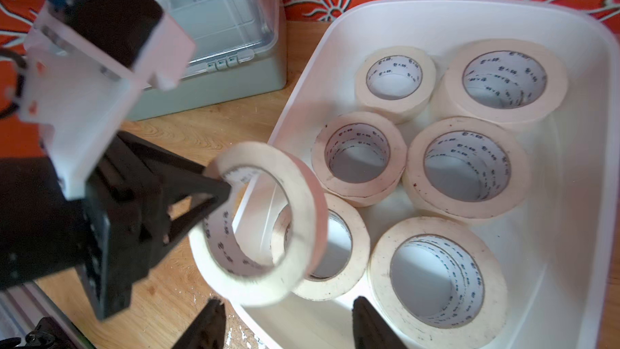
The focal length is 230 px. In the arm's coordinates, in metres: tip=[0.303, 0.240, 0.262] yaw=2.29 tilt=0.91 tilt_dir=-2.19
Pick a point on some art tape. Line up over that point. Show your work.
Art tape: pixel (319, 287)
Going straight down, the gripper lands at: (333, 298)
Gap right in the picture ~ -0.014 m
Gap up in the picture ~ 0.010 m
Picture right, in the arm's axes = (cos(yaw), sin(yaw)) = (cos(2.29), sin(2.29)) = (-0.659, 0.752)
Picture up, in the arm's axes = (-sin(yaw), cos(yaw)) = (-0.752, -0.659)
Move = gap right * picture right + gap up * picture up = -0.014 * (-0.659, 0.752) + 0.010 * (-0.752, -0.659) = (0.002, -0.017) m
Goal = tip + move = (0.303, 0.240) + (0.002, -0.017) = (0.305, 0.223) m
Distance to move = sqrt(0.002**2 + (-0.017)**2) = 0.017 m
Lined up already (within 0.02 m)? 0.017 < 0.02, so yes
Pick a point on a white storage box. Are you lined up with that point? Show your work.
White storage box: pixel (542, 263)
Going straight down, the gripper lands at: (333, 298)
Gap right in the picture ~ 0.213 m
Gap up in the picture ~ 0.033 m
Picture right, in the arm's axes = (cos(yaw), sin(yaw)) = (cos(2.29), sin(2.29)) = (-0.659, 0.752)
Picture up, in the arm's axes = (-sin(yaw), cos(yaw)) = (-0.752, -0.659)
Move = gap right * picture right + gap up * picture up = 0.213 * (-0.659, 0.752) + 0.033 * (-0.752, -0.659) = (-0.165, 0.138) m
Goal = tip + move = (0.303, 0.240) + (-0.165, 0.138) = (0.138, 0.378) m
Distance to move = sqrt((-0.165)**2 + 0.138**2) = 0.215 m
Lined up (within 0.02 m)? 0.215 >= 0.02, so no
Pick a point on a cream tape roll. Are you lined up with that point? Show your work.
Cream tape roll: pixel (433, 240)
Going straight down, the gripper lands at: (333, 298)
Gap right in the picture ~ 0.113 m
Gap up in the picture ~ 0.056 m
Picture right, in the arm's axes = (cos(yaw), sin(yaw)) = (cos(2.29), sin(2.29)) = (-0.659, 0.752)
Picture up, in the arm's axes = (-sin(yaw), cos(yaw)) = (-0.752, -0.659)
Move = gap right * picture right + gap up * picture up = 0.113 * (-0.659, 0.752) + 0.056 * (-0.752, -0.659) = (-0.117, 0.048) m
Goal = tip + move = (0.303, 0.240) + (-0.117, 0.048) = (0.186, 0.288) m
Distance to move = sqrt((-0.117)**2 + 0.048**2) = 0.126 m
Lined up (within 0.02 m)? 0.126 >= 0.02, so no
